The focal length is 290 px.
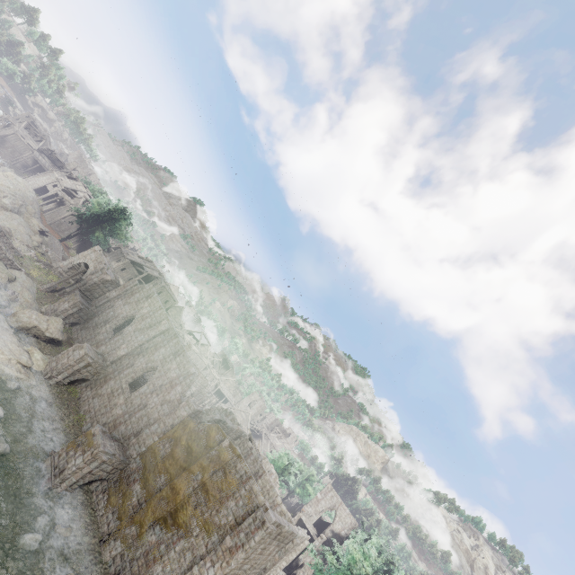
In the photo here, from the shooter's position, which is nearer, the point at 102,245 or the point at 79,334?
the point at 79,334

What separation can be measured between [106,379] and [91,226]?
39.5m

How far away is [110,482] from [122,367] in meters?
9.87

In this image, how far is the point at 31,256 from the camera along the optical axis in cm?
3766

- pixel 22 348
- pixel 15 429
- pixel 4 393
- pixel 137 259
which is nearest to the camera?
pixel 15 429

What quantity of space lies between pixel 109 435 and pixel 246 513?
37.6ft

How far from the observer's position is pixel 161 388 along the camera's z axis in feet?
82.1

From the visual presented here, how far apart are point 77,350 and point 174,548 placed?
58.7 feet

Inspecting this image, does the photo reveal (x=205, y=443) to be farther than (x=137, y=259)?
No

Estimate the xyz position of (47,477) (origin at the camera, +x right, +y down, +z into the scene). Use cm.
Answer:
(-1530, 1209, 1830)

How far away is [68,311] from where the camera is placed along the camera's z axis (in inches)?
1231

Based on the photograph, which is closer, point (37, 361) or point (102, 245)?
point (37, 361)

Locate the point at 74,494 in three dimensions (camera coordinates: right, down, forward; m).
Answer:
(-14.24, 13.82, 19.19)

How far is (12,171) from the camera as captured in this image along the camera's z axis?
5981 cm

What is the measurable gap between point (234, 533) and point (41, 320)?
82.7 ft

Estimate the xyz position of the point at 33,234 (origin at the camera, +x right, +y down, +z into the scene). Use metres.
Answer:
(-37.88, -7.84, 42.91)

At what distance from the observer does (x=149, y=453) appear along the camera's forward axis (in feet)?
69.9

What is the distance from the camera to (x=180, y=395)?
24.2 meters

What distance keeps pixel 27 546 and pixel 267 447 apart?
5531 centimetres

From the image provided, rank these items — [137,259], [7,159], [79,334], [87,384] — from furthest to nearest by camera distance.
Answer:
[7,159] → [137,259] → [79,334] → [87,384]

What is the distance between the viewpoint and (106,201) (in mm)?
56375

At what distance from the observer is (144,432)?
73.3 feet

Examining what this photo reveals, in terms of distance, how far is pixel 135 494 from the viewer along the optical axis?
19.7m
